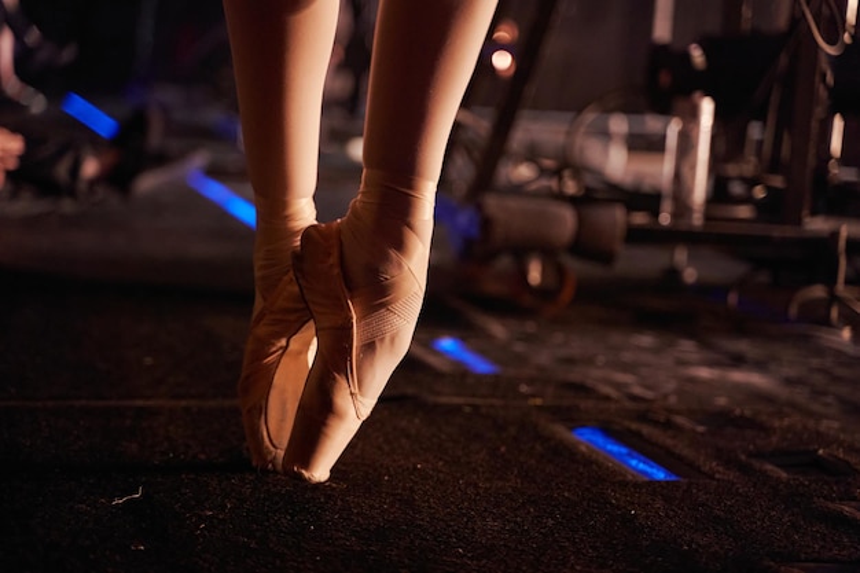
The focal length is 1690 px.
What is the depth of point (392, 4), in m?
1.265
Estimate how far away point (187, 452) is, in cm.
142.4
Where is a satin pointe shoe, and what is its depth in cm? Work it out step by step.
Location: (346, 349)
Opposite edges: (319, 481), (338, 220)
Size in pixels = √((338 − 319)² + (481 − 220)²) = 262 px
Actual size ≈ 20.3 cm
Distance = focal length × actual size / size in pixels = 1690 × 20.3 / 262 = 130.9 cm
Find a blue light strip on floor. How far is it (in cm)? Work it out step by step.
Location: (623, 454)
Opposite edges: (576, 428), (676, 480)
Size in pixels = √((676 − 576)² + (480 − 428)²) = 113 px
Actual size ≈ 10.1 cm
Distance = focal length × actual size / size in pixels = 1690 × 10.1 / 113 = 151.1 cm
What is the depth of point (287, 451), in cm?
134.5
